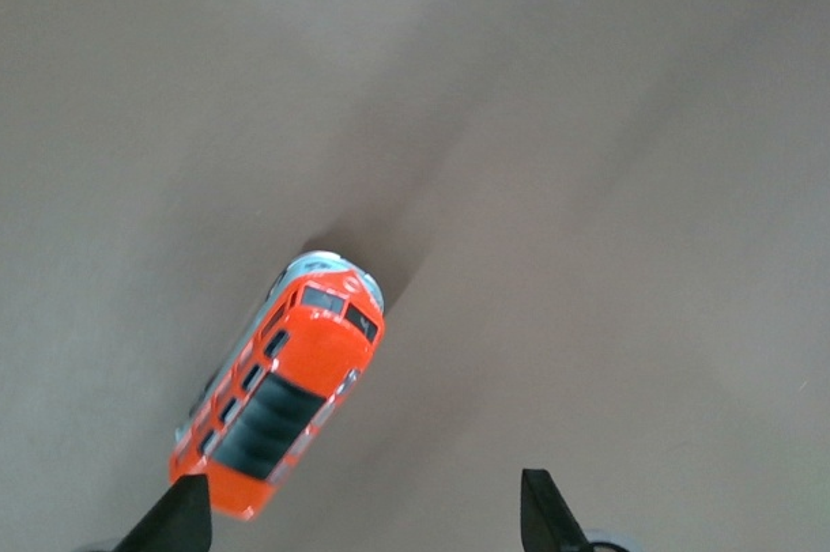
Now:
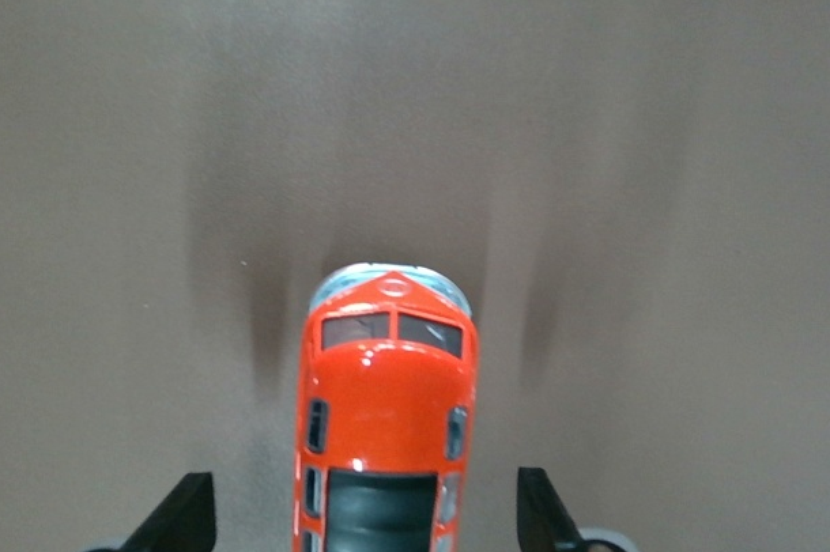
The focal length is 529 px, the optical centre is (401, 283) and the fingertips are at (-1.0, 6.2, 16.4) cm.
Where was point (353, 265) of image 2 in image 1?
[324, 251]
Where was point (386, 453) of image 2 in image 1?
[306, 377]
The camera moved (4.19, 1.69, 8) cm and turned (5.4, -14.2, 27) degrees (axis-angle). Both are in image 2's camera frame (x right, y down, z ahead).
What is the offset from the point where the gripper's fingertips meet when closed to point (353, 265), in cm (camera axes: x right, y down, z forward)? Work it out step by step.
Same point in image 1: (324, 251)
Lens distortion: small
Without the rotation = (324, 251) rotated by (-5.4, 14.2, -27) degrees = (457, 307)
Parallax in x = 457 - 353 = 104 px
Pixels from centre = 457 - 401 = 56 px
Depth = (focal length * move right - pixels from centre * move ahead) / parallax = (529 * 4.19 - 56 * 8) / 104 = (2216.51 - 448) / 104 = 1768.51 / 104 = 17.0 cm
Right of the camera = (x - centre x) * depth / focal length = (353 - 401) * 17.0 / 529 = -1.5 cm
Down from the camera = (y - centre y) * depth / focal length = (265 - 283) * 17.0 / 529 = -0.6 cm
Offset = (right, down, depth) - fingertips = (-1.5, -0.6, 17.0) - (-1.0, 6.2, 16.4) = (-0.5, -6.8, 0.6) cm
Between the fingers? no
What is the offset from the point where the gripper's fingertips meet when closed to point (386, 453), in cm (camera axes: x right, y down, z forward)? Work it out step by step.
Same point in image 1: (306, 377)
Lens distortion: small
Without the rotation = (306, 377) rotated by (-5.4, 14.2, -27) degrees = (499, 431)
Parallax in x = 499 - 386 = 113 px
Pixels from centre = 499 - 401 = 98 px
Depth = (focal length * move right - pixels from centre * move ahead) / parallax = (529 * 4.19 - 98 * 8) / 113 = (2216.51 - 784) / 113 = 1432.51 / 113 = 12.7 cm
Right of the camera = (x - centre x) * depth / focal length = (386 - 401) * 12.7 / 529 = -0.4 cm
Down from the camera = (y - centre y) * depth / focal length = (453 - 283) * 12.7 / 529 = 4.1 cm
Offset = (right, down, depth) - fingertips = (-0.4, 4.1, 12.7) - (-1.0, 6.2, 16.4) = (0.6, -2.1, -3.7) cm
Between the fingers? no
